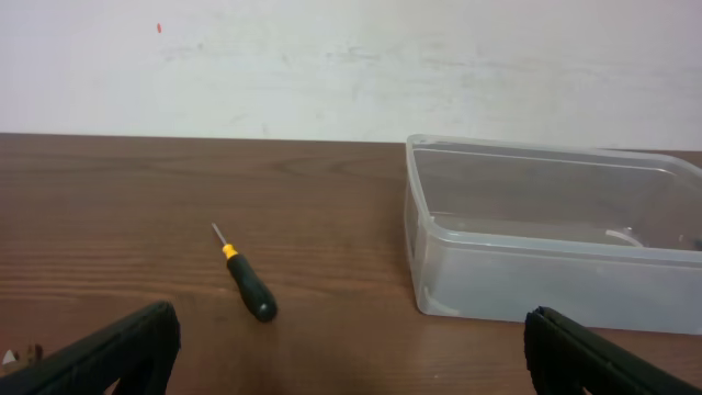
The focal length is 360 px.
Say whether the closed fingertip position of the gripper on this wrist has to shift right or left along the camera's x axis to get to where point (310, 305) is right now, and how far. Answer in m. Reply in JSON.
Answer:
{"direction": "left", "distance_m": 0.036}

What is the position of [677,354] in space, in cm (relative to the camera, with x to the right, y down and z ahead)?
(26.7, 12.9, 29.2)

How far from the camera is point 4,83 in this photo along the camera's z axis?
1.711 ft

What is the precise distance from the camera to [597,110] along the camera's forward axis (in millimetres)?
621

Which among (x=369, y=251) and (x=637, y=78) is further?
(x=637, y=78)

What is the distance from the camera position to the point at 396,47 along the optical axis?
0.537m

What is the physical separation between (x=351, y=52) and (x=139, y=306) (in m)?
0.430

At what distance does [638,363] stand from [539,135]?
653mm

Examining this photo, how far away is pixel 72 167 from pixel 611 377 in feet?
1.986

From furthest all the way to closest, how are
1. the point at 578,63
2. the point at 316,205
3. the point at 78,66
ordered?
the point at 578,63, the point at 78,66, the point at 316,205

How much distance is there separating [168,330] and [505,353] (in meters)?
0.269

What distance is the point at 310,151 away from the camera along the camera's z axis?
0.574 m

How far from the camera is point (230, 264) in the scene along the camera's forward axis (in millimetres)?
328

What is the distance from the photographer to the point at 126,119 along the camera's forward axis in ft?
1.840

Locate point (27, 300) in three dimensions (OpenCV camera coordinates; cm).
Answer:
(-27.0, 8.4, 29.2)

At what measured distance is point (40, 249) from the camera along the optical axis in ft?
1.126

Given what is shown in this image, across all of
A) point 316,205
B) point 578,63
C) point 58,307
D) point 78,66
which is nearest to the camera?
point 58,307

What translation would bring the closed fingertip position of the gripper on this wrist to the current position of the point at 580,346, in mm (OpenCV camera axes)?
(48, -3, -22)

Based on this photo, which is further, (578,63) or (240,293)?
(578,63)

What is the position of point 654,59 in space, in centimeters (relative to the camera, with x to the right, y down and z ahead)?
(49.9, -23.2, 58.5)

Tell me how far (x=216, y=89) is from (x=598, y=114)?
65.0 cm

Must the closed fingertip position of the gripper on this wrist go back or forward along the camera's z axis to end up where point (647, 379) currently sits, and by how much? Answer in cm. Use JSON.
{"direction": "back", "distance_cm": 3.6}

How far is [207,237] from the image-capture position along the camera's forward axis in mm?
377

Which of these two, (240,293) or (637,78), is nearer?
(240,293)

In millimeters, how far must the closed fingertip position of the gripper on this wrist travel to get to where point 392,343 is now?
208

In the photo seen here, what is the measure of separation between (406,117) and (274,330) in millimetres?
422

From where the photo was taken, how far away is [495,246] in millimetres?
246
